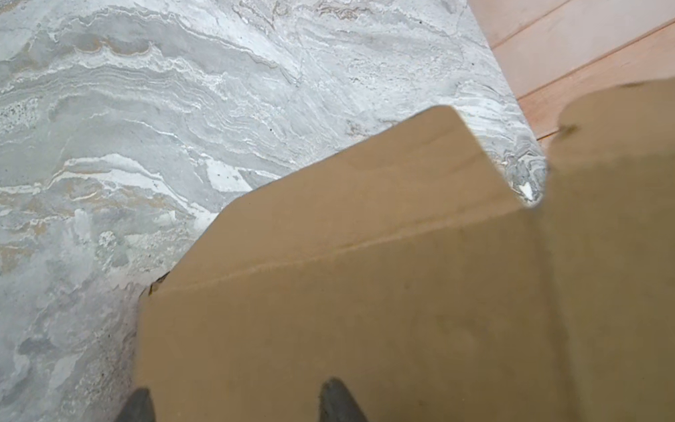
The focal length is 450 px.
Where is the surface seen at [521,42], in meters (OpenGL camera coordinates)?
(0.228, 0.207, -0.625)

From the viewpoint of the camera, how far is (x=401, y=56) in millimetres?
461

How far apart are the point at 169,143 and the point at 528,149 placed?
0.431 m

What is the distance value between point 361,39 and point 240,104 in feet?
0.542

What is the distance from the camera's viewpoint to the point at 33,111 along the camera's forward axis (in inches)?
8.67

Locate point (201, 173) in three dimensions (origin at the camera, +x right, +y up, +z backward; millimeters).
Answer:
(-90, 23, -283)

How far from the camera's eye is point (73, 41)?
0.244 m

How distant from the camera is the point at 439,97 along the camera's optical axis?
1.578 ft

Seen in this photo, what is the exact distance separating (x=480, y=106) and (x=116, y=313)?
0.430 metres

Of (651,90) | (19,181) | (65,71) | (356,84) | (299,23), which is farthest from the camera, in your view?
(356,84)

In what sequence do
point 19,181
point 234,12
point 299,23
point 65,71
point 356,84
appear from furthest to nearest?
point 356,84 → point 299,23 → point 234,12 → point 65,71 → point 19,181

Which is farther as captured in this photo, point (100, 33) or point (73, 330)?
point (100, 33)

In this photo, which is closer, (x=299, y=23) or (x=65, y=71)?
(x=65, y=71)

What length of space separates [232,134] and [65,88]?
11.3 centimetres

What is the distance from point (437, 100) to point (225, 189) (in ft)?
0.884

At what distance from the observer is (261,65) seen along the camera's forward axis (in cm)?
33.9

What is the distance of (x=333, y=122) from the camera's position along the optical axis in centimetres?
37.5

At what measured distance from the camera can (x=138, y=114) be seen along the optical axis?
0.860 ft

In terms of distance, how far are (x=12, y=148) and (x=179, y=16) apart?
14.8cm

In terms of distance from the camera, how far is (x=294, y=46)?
36.9 centimetres

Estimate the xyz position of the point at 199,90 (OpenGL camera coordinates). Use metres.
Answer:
(-0.097, 0.079, -0.297)

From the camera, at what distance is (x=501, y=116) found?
54.8 centimetres
